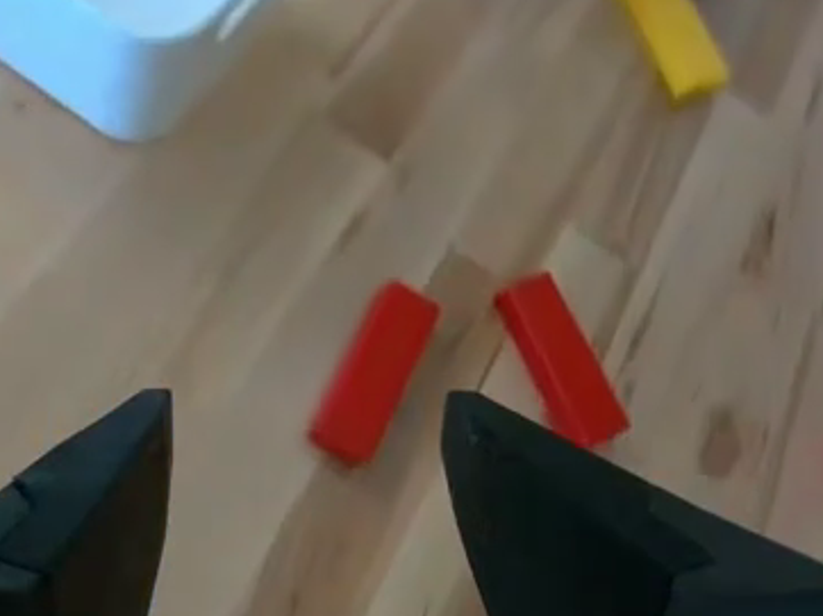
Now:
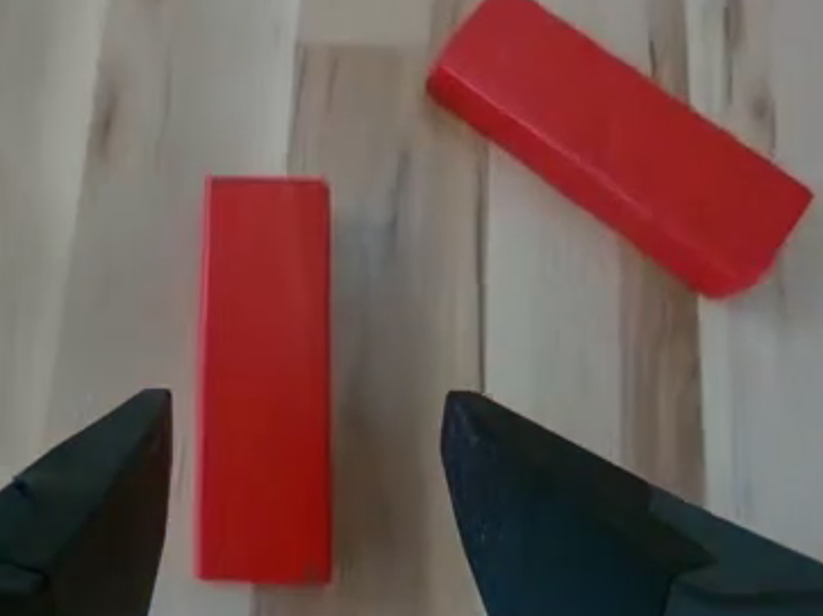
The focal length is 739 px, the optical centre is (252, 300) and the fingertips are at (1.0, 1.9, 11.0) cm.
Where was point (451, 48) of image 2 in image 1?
[515, 287]
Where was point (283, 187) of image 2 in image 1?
[424, 299]
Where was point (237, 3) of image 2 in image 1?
[432, 214]
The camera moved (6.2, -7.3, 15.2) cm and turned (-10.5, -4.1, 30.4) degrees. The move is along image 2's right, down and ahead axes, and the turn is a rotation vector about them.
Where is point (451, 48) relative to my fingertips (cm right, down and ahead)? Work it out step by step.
In image 1: (515, 287)
Lens distortion: small
With the camera's turn undone = (515, 287) rotated by (10.5, 4.1, -30.4) degrees = (502, -2)
Parallax in x = 502 − 451 = 51 px
Pixels from centre = 502 − 252 = 250 px
Depth = (focal length × move right − pixels from centre × move ahead) ÷ parallax = (739 × 6.2 − 250 × 15.2) ÷ 51 = (4581.8 − 3800) ÷ 51 = 781.8 ÷ 51 = 15.3 cm
Right of the camera = (x − centre x) × depth ÷ focal length = (451 − 252) × 15.3 ÷ 739 = 4.1 cm
Down from the camera = (y − centre y) × depth ÷ focal length = (48 − 300) × 15.3 ÷ 739 = -5.2 cm
Offset = (right, down, depth) − fingertips = (4.1, -5.2, 15.3) − (1.0, 1.9, 11.0) = (3.1, -7.1, 4.3) cm
Would the fingertips close on that exact spot? no
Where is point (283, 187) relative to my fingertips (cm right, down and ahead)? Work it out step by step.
In image 1: (424, 299)
Lens distortion: small
With the camera's turn undone = (424, 299) rotated by (10.5, 4.1, -30.4) degrees = (422, 61)
Parallax in x = 422 − 283 = 139 px
Pixels from centre = 422 − 252 = 170 px
Depth = (focal length × move right − pixels from centre × move ahead) ÷ parallax = (739 × 6.2 − 170 × 15.2) ÷ 139 = (4581.8 − 2584) ÷ 139 = 1997.8 ÷ 139 = 14.4 cm
Right of the camera = (x − centre x) × depth ÷ focal length = (283 − 252) × 14.4 ÷ 739 = 0.6 cm
Down from the camera = (y − centre y) × depth ÷ focal length = (187 − 300) × 14.4 ÷ 739 = -2.2 cm
Offset = (right, down, depth) − fingertips = (0.6, -2.2, 14.4) − (1.0, 1.9, 11.0) = (-0.4, -4.1, 3.4) cm
Would the fingertips close on that exact spot? no
